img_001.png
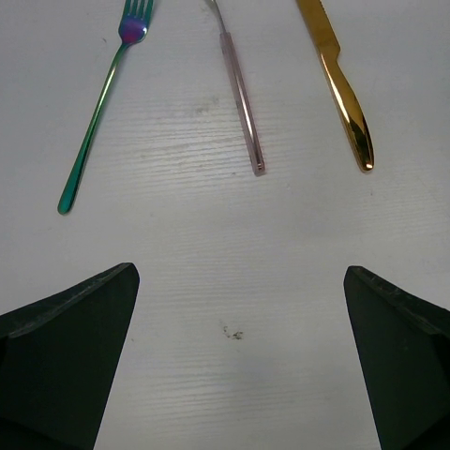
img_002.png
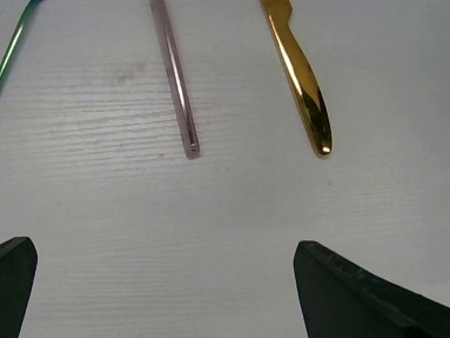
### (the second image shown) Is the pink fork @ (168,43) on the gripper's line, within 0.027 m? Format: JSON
{"answer": false}

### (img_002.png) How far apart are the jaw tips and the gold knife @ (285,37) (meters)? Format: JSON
{"answer_m": 0.220}

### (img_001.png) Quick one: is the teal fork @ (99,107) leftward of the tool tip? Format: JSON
{"answer": true}

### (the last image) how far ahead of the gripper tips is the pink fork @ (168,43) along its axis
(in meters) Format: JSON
{"answer_m": 0.196}

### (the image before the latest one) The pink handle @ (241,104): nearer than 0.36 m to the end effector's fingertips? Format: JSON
{"answer": true}

